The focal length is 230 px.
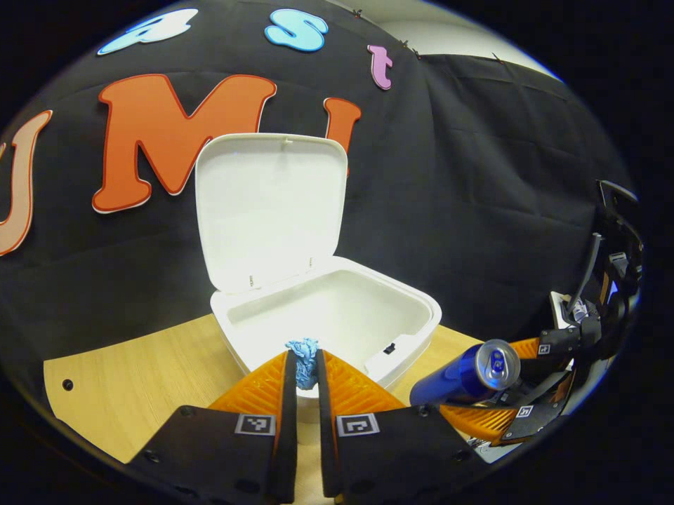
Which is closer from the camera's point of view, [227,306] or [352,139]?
[227,306]

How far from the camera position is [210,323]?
480 mm

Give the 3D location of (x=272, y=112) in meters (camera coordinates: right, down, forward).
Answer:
(-0.124, -0.342, 0.379)

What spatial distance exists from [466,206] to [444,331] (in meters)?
0.424

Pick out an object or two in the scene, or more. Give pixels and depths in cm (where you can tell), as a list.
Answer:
- crumpled paper (303, 352): 13.5 cm
- bin (417, 315)

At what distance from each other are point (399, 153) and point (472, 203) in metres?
0.291

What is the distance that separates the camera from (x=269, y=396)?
3.17 inches

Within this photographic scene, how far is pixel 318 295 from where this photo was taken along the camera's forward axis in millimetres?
320

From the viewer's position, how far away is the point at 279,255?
0.262 metres

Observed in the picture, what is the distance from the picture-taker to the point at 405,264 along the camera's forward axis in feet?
2.219

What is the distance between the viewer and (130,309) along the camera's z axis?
324mm

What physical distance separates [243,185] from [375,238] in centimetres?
52.8

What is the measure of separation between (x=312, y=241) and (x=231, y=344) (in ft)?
0.570

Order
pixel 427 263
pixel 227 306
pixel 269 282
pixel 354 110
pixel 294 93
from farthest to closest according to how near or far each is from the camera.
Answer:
pixel 427 263 > pixel 354 110 > pixel 294 93 > pixel 269 282 > pixel 227 306

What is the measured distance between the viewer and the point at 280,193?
0.741 feet

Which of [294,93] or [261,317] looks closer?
[261,317]

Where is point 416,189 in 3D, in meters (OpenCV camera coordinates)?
(0.241, -0.209, 0.616)

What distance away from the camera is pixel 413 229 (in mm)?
651
